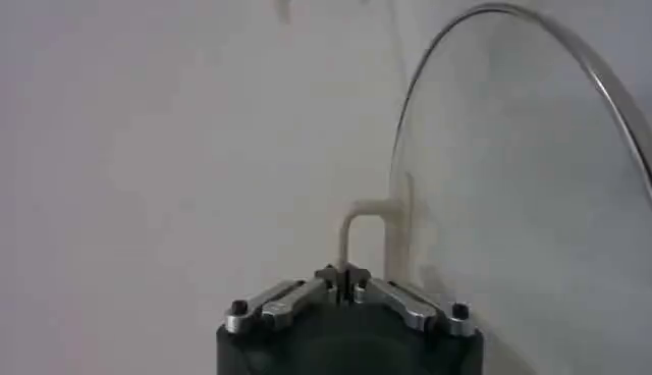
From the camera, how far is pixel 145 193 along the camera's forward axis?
21.27 inches

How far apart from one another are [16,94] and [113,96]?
15.5cm

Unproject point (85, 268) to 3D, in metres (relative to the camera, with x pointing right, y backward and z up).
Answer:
(-0.393, -0.549, -0.133)

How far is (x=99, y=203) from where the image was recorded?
1.774 ft

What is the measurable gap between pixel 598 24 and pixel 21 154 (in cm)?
74.8

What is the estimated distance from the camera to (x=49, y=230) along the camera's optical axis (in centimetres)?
54.5

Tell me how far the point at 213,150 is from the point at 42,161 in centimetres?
28.2

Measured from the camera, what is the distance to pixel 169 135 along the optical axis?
0.533m

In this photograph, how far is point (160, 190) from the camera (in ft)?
1.771

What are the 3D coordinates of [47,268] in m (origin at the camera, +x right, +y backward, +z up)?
(-0.455, -0.549, -0.133)

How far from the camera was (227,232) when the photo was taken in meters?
0.545

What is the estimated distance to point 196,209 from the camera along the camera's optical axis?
54.3 centimetres

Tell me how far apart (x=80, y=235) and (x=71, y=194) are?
6.9 cm

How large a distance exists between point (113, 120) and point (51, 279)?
0.283 metres

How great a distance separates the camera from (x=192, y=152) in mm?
535

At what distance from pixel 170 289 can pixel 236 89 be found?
34.6 centimetres

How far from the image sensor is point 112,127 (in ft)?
1.747

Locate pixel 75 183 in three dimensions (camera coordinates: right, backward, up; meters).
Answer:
(-0.401, -0.539, 0.006)
